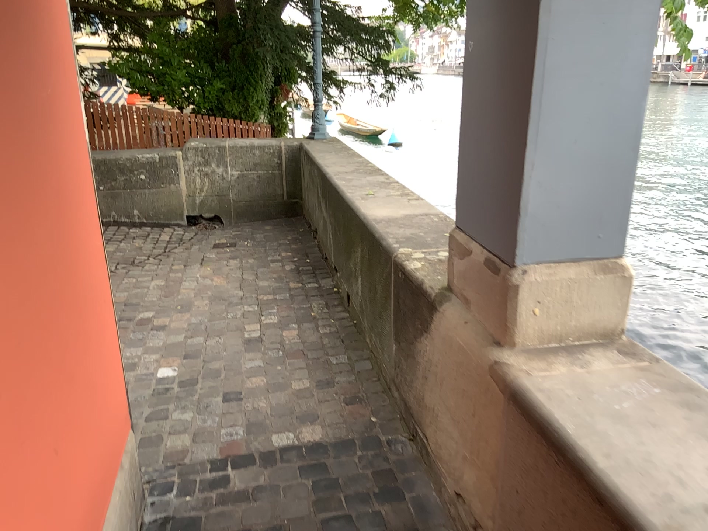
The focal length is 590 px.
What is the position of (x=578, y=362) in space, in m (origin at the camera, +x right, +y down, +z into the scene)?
(0.58, 0.24, 1.48)

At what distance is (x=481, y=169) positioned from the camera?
161 cm

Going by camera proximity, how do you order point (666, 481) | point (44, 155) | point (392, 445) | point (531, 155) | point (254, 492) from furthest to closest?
point (392, 445), point (254, 492), point (531, 155), point (44, 155), point (666, 481)

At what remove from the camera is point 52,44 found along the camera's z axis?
1383 millimetres

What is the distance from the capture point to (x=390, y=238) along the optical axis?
2.59 metres

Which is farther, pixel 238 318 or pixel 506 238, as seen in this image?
pixel 238 318

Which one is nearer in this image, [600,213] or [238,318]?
[600,213]

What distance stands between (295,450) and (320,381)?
552 mm

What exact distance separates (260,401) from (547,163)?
170cm

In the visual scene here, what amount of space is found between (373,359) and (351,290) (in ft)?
2.18

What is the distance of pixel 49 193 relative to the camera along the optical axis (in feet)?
4.21

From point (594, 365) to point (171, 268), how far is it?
372cm

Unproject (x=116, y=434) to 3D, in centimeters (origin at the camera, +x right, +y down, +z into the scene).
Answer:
(-68, 49, 173)

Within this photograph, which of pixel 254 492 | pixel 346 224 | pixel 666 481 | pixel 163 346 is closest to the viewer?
pixel 666 481

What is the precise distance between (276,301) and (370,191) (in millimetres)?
948

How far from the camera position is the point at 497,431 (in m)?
1.47

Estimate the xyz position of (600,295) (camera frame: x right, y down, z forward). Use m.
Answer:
(0.66, 0.08, 1.55)

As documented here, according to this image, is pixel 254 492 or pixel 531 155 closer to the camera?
pixel 531 155

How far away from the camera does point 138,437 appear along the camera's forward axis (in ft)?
7.46

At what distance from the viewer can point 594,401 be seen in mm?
1301

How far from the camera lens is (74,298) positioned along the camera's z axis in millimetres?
1401

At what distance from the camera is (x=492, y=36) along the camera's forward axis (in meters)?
1.53

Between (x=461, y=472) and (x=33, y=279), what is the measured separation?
51.7 inches
